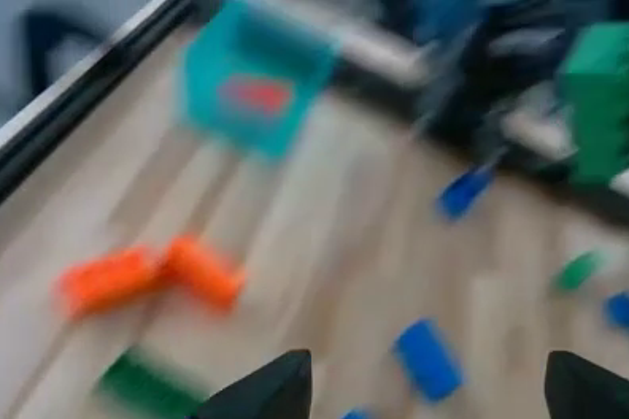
(1) So how far away from us is the red-orange block at x=104, y=283 in this picture?
Solution: 36.9 cm
(2) Not the length, the width: how wide is the red-orange block at x=104, y=283?
Solution: 3.8 cm
